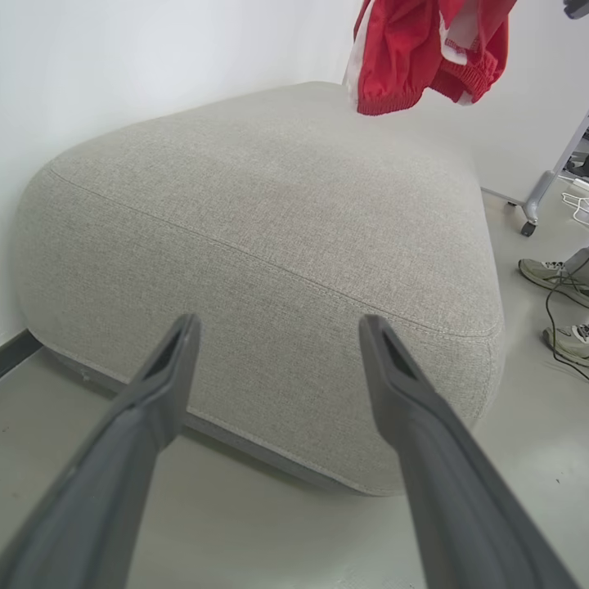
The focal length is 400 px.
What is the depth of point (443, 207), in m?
0.52
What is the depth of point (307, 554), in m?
0.49
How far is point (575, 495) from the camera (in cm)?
66.6
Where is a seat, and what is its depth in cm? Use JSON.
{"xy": [278, 204], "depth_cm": 41.7}
